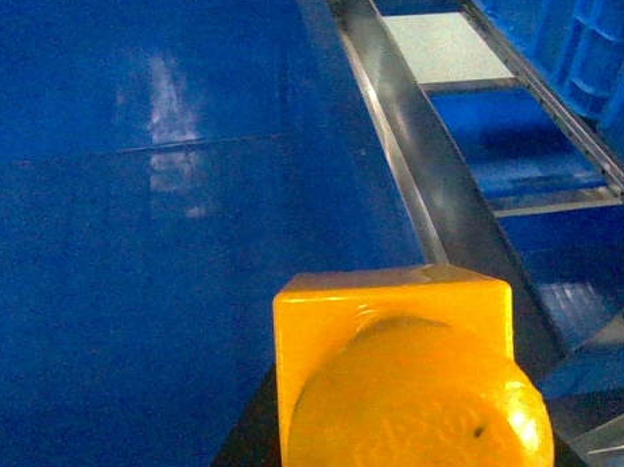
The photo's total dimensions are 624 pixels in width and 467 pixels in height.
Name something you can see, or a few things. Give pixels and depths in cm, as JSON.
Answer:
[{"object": "blue crate", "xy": [86, 197], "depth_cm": 45.9}, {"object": "yellow block", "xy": [404, 428], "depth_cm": 5.9}]

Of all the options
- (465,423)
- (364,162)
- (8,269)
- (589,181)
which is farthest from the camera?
(589,181)

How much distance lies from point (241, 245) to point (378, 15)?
1.254 ft

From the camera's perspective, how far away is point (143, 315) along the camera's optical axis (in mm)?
383

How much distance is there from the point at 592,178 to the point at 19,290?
567mm

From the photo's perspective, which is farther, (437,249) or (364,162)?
(437,249)

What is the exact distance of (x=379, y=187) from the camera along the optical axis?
0.228 m

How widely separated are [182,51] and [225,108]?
61mm

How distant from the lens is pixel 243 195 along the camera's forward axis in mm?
458

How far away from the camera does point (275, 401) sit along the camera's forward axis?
3.06 inches

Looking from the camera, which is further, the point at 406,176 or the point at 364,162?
the point at 406,176

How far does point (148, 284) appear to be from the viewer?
401mm

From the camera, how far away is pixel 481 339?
66mm

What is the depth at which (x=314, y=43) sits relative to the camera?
0.310 m

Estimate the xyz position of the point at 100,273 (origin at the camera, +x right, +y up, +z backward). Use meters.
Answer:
(-0.158, -0.030, -0.408)

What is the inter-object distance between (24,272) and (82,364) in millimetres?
100

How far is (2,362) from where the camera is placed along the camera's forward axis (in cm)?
36.1

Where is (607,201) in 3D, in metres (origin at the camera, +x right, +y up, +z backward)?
(0.287, 0.032, -0.520)
